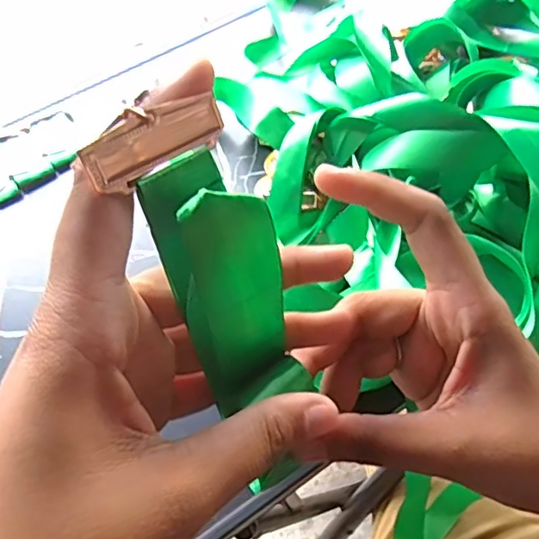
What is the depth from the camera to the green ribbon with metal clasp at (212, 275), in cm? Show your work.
Edges: (135, 108), (279, 394)
Actual size across the line of sight ≈ 9.9 cm
Size in the image = √((279 - 135)² + (394 - 108)²) = 320 px
Focal length ≈ 550 px
Depth = focal length · actual size / size in the image = 550 · 9.9 / 320 = 17.0 cm
